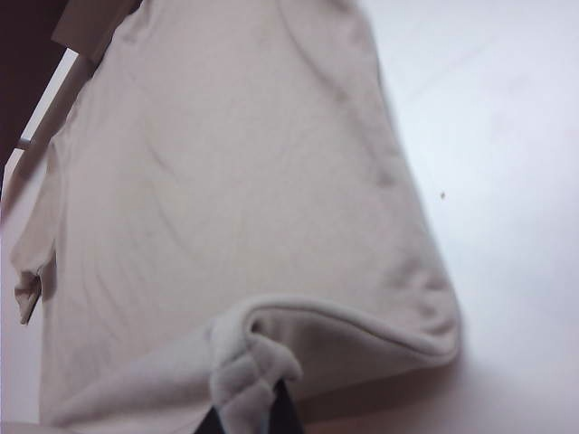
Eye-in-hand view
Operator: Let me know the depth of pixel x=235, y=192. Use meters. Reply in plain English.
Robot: In camera coordinates, pixel x=235, y=192 has a depth of 0.289 metres.
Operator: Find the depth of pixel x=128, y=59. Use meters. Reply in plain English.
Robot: The range from the camera to pixel x=128, y=59 is 0.500 metres.
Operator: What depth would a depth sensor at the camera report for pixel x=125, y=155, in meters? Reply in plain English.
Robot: Judging by eye, pixel x=125, y=155 is 0.444 metres from the camera.
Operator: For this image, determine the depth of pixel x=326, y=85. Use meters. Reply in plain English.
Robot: The z-distance from the camera to pixel x=326, y=85 is 0.241 metres.
